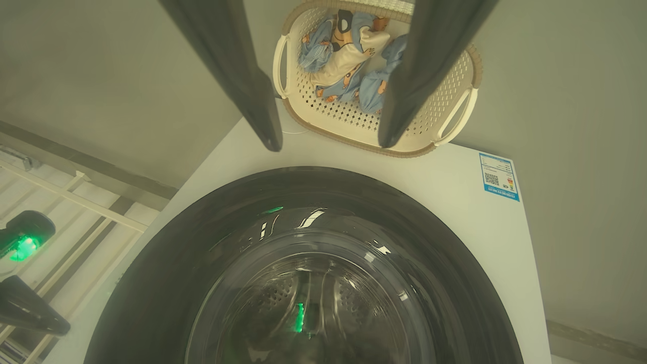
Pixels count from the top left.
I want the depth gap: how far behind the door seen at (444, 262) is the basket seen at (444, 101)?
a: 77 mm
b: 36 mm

a

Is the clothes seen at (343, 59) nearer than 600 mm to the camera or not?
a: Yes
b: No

a

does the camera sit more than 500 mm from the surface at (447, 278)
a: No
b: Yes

a

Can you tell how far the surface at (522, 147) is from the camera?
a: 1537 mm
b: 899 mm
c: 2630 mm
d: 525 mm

d

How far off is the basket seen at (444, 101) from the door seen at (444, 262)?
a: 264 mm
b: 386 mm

a

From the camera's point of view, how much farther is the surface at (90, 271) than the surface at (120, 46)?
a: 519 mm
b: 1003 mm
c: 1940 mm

a

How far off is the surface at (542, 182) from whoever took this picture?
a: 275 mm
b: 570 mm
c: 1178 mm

b

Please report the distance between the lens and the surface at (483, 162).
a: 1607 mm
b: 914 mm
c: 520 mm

c

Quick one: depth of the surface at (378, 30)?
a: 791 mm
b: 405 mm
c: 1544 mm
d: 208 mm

b

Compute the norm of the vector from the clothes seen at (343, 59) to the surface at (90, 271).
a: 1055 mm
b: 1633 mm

b

